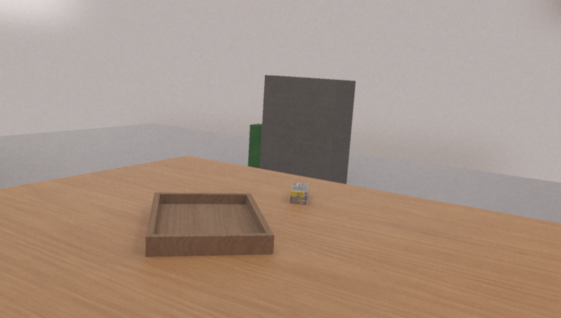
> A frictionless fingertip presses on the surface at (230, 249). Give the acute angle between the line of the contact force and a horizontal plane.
Approximately 0 degrees.
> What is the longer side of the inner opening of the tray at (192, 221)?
Approximately 13.7cm.
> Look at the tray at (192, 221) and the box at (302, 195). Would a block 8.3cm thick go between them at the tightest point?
Nope.
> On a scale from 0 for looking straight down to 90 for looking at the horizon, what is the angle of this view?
Approximately 80 degrees.
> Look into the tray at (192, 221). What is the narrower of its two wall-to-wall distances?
Approximately 10.1cm.
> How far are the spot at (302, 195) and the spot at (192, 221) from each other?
Approximately 16.5cm.
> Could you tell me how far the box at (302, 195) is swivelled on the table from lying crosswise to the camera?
Approximately 83 degrees.
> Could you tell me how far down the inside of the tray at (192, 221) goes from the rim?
Approximately 1.2cm.
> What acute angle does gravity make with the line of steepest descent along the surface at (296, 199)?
Approximately 0 degrees.
